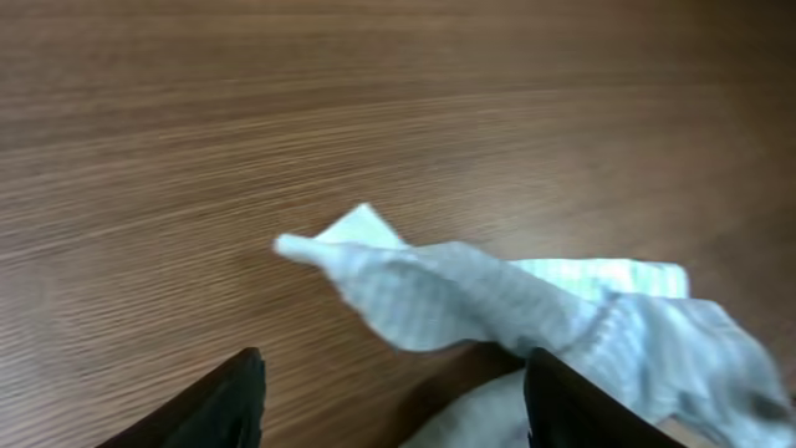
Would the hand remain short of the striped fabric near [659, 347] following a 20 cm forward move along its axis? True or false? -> false
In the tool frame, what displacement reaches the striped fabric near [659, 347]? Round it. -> 15 cm to the right; 9 cm down; 10 cm forward
